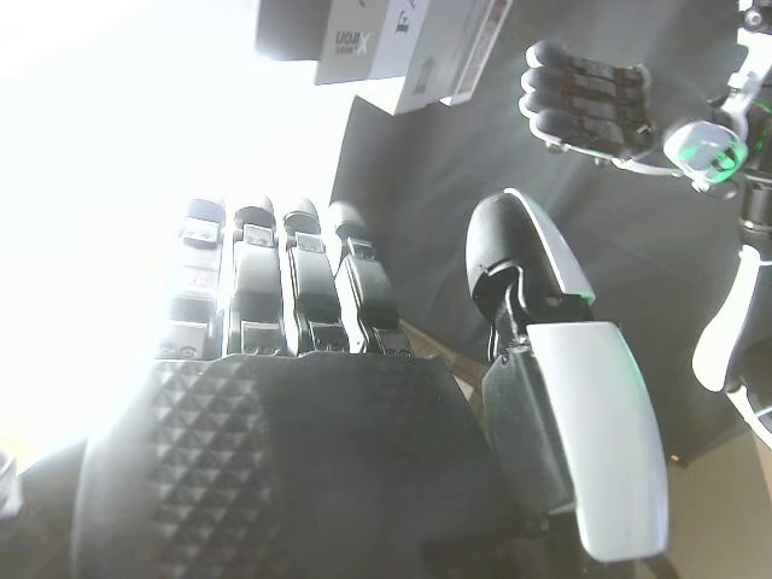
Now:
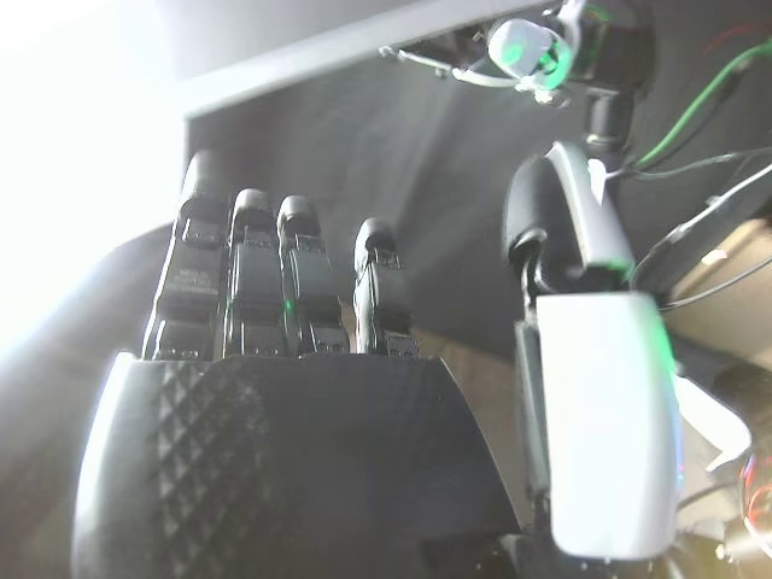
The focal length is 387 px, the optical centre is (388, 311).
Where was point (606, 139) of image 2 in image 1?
[763, 227]
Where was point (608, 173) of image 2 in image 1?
[767, 260]
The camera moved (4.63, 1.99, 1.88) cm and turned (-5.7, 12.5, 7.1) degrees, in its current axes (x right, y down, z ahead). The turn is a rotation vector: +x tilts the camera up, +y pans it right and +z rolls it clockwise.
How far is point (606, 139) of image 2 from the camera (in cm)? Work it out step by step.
In image 1: (763, 227)
Lens distortion: too large to triangulate
Depth ≈ 40.7 cm
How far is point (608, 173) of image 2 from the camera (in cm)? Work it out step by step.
In image 1: (767, 260)
Lens distortion: too large to triangulate
Depth ≈ 43.5 cm
